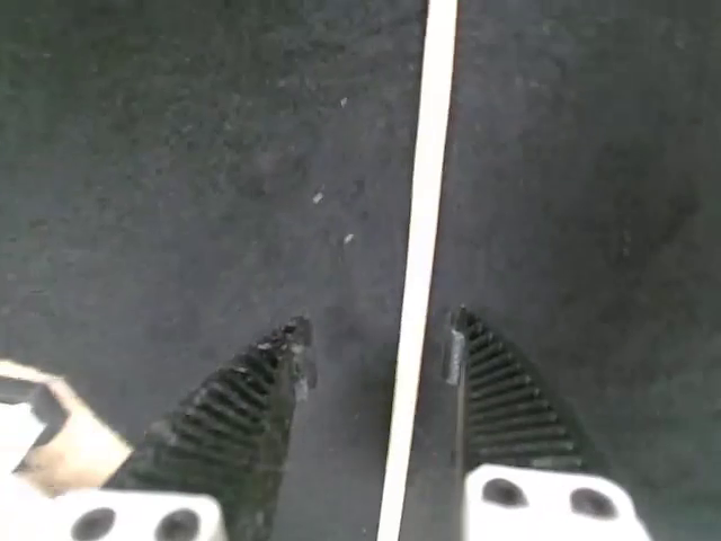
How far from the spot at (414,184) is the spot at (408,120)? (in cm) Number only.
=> 1.5
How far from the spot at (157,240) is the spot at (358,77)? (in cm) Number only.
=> 6.1
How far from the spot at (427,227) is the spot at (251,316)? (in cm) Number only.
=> 5.1
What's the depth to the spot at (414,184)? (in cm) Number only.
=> 11.8
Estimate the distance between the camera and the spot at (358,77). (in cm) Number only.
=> 10.8
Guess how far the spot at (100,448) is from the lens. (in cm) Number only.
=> 15.3
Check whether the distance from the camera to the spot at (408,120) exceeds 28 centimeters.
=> No
